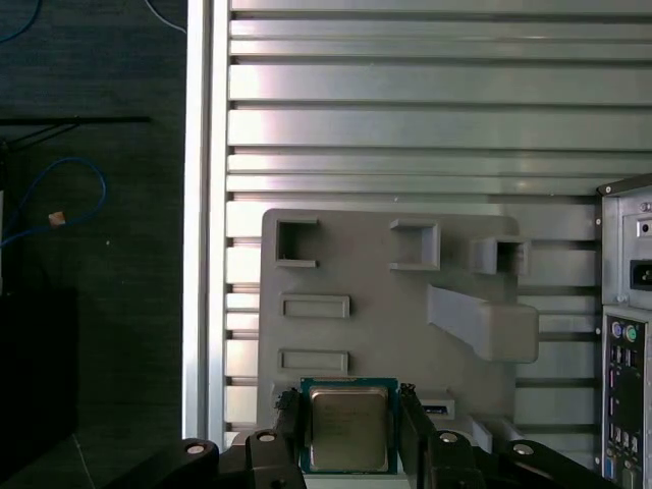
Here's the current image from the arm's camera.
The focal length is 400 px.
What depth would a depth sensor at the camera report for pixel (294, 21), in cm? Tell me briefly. Maybe 35.1 cm.
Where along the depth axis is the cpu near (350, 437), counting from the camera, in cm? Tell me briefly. Its depth is about 15.3 cm.
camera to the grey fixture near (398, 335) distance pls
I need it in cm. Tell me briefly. The grey fixture near (398, 335) sits about 33.9 cm away.
